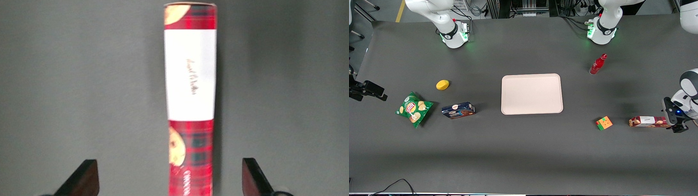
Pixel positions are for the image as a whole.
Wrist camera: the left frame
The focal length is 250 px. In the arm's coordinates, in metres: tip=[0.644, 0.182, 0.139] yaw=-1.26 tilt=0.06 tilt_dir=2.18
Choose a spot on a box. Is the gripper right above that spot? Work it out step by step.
Box: at (190, 115)
Where the gripper would land: (174, 133)
Gap right in the picture ~ 0.014 m
Gap up in the picture ~ 0.018 m
Picture right, in the arm's axes = (cos(yaw), sin(yaw)) = (cos(-1.26), sin(-1.26)) = (0.306, -0.952)
Picture up, in the arm's axes = (-sin(yaw), cos(yaw)) = (0.952, 0.306)
Move = gap right * picture right + gap up * picture up = 0.014 * (0.306, -0.952) + 0.018 * (0.952, 0.306) = (0.021, -0.008) m
Target = tip + move = (0.644, 0.182) + (0.021, -0.008) = (0.665, 0.174) m
Length of the move = sqrt(0.021**2 + (-0.008)**2) = 0.022 m
Lined up (within 0.02 m)? 0.022 >= 0.02, so no
